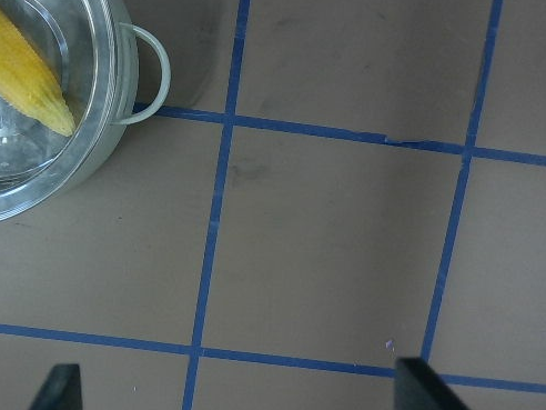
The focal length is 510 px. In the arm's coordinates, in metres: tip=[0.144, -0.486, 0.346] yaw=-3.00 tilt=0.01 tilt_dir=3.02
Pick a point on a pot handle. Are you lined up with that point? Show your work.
Pot handle: pixel (140, 31)
Spot straight below the gripper: (205, 206)
Offset right in the image ≈ -0.047 m
Offset up in the image ≈ 0.145 m
Image right, in the arm's axes = (cos(yaw), sin(yaw)) = (cos(-3.00), sin(-3.00)) = (-0.990, -0.141)
Image up, in the arm's axes = (-sin(yaw), cos(yaw)) = (0.141, -0.990)
Move = offset right * image right + offset up * image up = -0.047 * (-0.990, -0.141) + 0.145 * (0.141, -0.990) = (0.067, -0.137) m
New position = tip + move = (0.144, -0.486) + (0.067, -0.137) = (0.211, -0.623) m
Distance to move = sqrt(0.067^2 + (-0.137)^2) = 0.153 m
Lined up (within 0.02 m)? 0.153 >= 0.02, so no
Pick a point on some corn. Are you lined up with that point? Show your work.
Corn: pixel (9, 65)
Spot straight below the gripper: (205, 206)
Offset right in the image ≈ -0.151 m
Offset up in the image ≈ 0.126 m
Image right, in the arm's axes = (cos(yaw), sin(yaw)) = (cos(-3.00), sin(-3.00)) = (-0.990, -0.141)
Image up, in the arm's axes = (-sin(yaw), cos(yaw)) = (0.141, -0.990)
Move = offset right * image right + offset up * image up = -0.151 * (-0.990, -0.141) + 0.126 * (0.141, -0.990) = (0.167, -0.103) m
New position = tip + move = (0.144, -0.486) + (0.167, -0.103) = (0.311, -0.589) m
Distance to move = sqrt(0.167^2 + (-0.103)^2) = 0.196 m
Lined up (within 0.02 m)? 0.196 >= 0.02, so no
